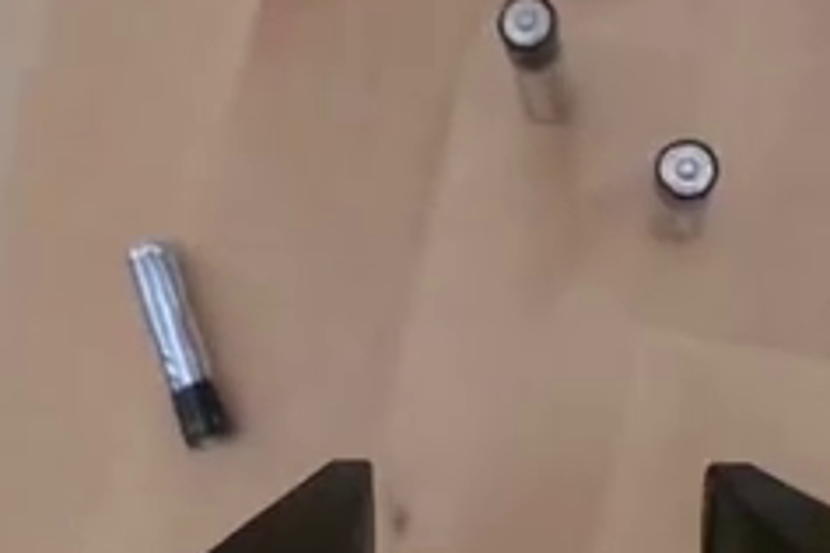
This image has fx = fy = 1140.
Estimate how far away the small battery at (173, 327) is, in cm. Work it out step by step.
Actual size ≈ 4.3 cm
Edges: (146, 242), (209, 439)
Size in the image = √((209 - 146)² + (439 - 242)²) = 207 px
Distance from the camera = focal length × actual size / size in the image = 1140 × 4.3 / 207 = 23.7 cm
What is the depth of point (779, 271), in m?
0.221
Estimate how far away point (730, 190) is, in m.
0.225
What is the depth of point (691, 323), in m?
0.223
